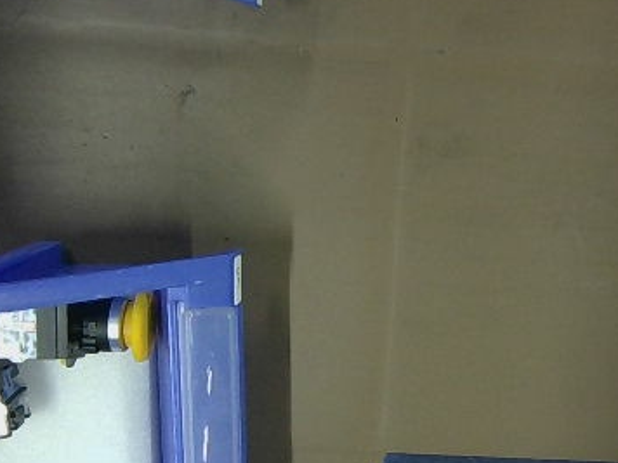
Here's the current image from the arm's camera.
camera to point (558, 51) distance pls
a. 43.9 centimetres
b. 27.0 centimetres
a
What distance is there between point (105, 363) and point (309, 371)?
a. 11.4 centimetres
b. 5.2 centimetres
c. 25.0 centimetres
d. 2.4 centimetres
a
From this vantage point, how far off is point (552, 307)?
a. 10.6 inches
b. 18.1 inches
b
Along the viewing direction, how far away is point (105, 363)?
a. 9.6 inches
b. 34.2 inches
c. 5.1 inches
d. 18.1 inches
d
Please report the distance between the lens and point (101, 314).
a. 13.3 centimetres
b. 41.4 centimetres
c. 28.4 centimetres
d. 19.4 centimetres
b
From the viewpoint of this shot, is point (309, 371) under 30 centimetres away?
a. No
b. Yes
a
